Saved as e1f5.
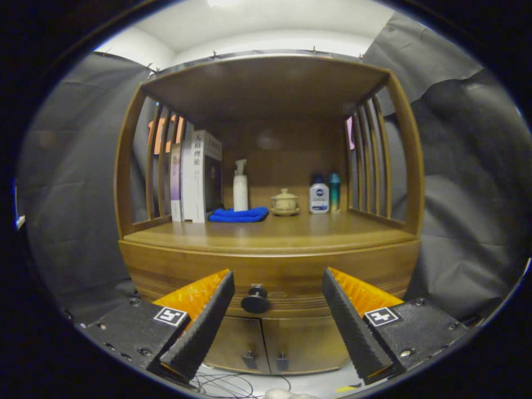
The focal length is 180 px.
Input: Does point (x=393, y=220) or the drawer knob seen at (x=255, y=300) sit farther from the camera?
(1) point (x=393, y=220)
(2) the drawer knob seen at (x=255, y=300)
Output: 1
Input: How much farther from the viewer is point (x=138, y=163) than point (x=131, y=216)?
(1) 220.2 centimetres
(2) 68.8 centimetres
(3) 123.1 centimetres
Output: 2
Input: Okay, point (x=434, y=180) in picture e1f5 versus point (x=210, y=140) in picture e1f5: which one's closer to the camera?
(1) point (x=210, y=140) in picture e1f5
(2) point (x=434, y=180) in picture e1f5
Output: 1
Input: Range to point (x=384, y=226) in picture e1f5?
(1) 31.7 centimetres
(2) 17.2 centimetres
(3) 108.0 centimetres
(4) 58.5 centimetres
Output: 1
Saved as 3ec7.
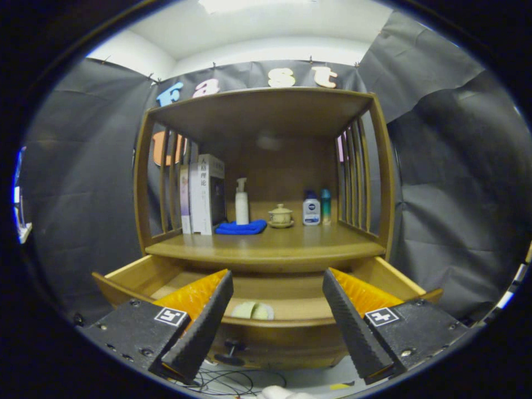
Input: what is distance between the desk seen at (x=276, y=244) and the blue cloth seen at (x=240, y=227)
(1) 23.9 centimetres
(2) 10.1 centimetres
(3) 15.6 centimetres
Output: 3
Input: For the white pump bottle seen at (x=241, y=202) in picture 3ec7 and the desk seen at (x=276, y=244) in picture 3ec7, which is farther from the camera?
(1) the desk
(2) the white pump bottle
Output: 2
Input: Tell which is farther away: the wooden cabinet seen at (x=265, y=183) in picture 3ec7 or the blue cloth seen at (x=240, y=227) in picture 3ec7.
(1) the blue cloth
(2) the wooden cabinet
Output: 2
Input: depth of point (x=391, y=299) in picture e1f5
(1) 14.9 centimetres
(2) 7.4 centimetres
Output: 2
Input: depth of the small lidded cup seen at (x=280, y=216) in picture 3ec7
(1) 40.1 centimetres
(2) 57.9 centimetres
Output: 2
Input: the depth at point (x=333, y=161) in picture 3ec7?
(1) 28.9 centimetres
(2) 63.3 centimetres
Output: 2
